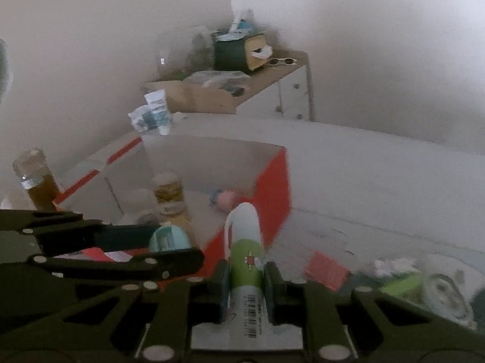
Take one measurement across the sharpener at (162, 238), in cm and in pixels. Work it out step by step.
True span ≈ 2.7 cm
Edges: (149, 240), (187, 235)
Span in the image = √((187 − 149)² + (240 − 235)²) = 38 px
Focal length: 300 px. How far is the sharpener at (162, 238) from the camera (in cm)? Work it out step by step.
Depth = focal length × true span ÷ span in the image = 300 × 2.7 ÷ 38 = 21.3 cm
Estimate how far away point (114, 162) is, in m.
0.46
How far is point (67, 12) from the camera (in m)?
0.60
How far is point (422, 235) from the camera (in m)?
0.36
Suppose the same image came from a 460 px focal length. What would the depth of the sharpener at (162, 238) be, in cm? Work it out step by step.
Depth = focal length × true span ÷ span in the image = 460 × 2.7 ÷ 38 = 32.7 cm
